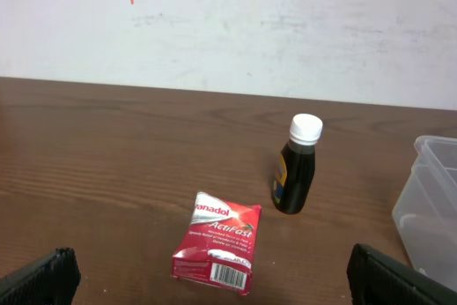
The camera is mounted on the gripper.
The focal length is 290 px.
If the bottle at x=297, y=161 and the red Panadol packet at x=213, y=256 traded places, would the red Panadol packet at x=213, y=256 end up to the right or left of the bottle at x=297, y=161?
right
Which side of the bottle at x=297, y=161, right or left in the camera view, faces away from the red Panadol packet at x=213, y=256?
right
